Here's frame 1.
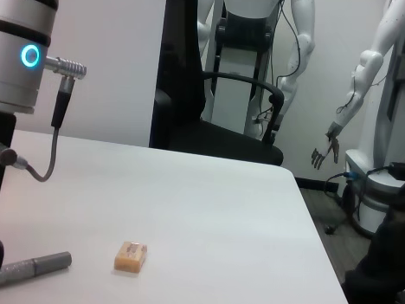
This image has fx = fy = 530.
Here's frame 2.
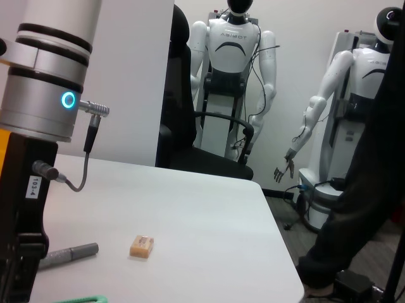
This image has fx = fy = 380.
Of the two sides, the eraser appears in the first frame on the left.
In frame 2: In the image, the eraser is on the left.
